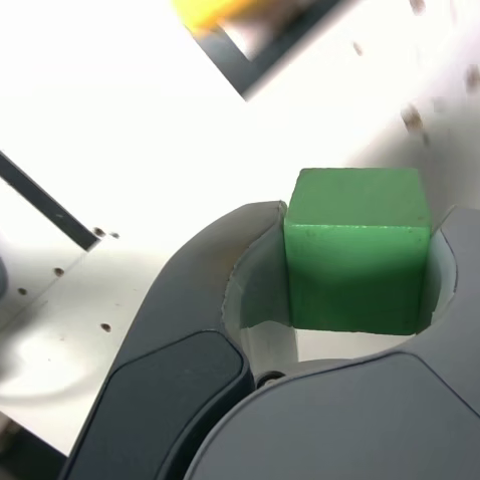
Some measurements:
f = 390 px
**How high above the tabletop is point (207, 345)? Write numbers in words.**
two hundred six millimetres

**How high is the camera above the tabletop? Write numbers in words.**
two hundred fifty-eight millimetres

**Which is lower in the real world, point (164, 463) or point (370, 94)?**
point (370, 94)

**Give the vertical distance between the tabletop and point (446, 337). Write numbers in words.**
two hundred six millimetres

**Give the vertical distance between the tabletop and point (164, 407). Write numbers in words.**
two hundred nineteen millimetres

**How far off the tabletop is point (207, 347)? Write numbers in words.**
two hundred seven millimetres

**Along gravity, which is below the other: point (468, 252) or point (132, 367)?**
point (468, 252)

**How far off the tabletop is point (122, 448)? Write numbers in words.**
two hundred twenty-five millimetres

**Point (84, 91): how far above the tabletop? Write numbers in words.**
zero millimetres

